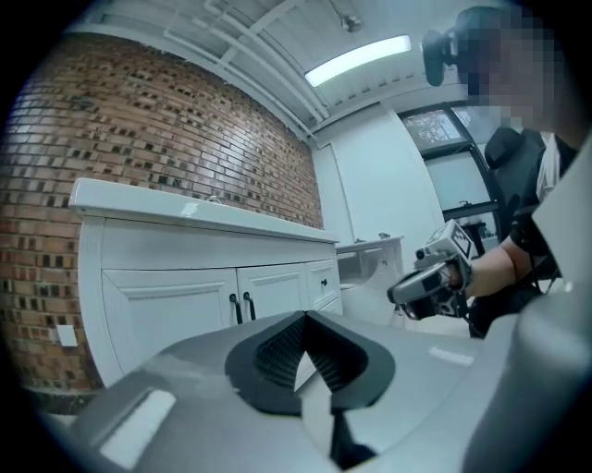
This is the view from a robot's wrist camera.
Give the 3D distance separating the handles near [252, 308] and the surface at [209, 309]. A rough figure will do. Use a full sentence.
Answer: Taking depth into account, the handles near [252, 308] and the surface at [209, 309] are 11 centimeters apart.
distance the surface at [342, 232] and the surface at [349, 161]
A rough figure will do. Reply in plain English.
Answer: Straight-line distance, the surface at [342, 232] to the surface at [349, 161]: 104 centimeters.
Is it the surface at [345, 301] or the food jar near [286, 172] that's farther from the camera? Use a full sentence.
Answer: I can't answer that: there isn't a food jar in the photo.
